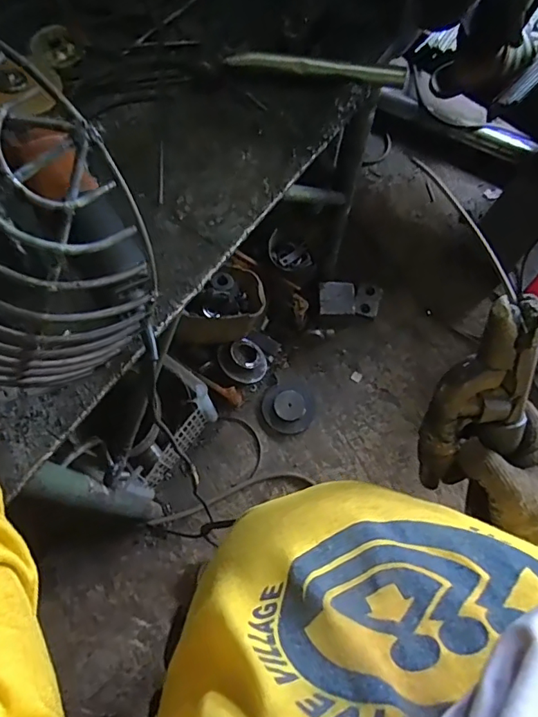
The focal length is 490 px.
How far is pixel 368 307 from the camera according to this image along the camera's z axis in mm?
1441

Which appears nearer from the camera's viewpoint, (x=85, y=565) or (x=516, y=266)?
(x=85, y=565)

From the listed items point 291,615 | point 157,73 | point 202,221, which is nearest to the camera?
point 291,615

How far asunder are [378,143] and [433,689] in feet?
5.591

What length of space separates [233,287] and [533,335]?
3.226 feet

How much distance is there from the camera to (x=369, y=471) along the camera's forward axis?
52.48 inches

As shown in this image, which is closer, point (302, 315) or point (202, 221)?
point (202, 221)

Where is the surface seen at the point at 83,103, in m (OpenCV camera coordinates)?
(-0.221, -0.303, 0.589)

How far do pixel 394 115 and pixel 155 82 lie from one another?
1.213m

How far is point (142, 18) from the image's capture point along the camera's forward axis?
617mm

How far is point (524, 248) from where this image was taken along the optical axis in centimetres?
147.8

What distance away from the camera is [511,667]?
152 millimetres

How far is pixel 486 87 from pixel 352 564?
1.320 meters

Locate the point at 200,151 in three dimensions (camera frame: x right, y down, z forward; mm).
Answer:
(-79, -239, 572)

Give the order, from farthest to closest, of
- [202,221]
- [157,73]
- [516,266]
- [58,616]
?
[516,266]
[58,616]
[157,73]
[202,221]

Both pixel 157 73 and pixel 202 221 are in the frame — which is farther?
pixel 157 73

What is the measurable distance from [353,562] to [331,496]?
7.9 centimetres

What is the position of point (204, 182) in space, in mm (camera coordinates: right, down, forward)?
(-72, -198, 558)

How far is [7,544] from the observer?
317 mm

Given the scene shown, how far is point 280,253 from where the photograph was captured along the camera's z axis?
143.7 cm

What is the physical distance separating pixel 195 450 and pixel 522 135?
128.3 centimetres

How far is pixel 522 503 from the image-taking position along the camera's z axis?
0.383 metres

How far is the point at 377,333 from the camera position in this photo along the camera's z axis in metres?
1.443
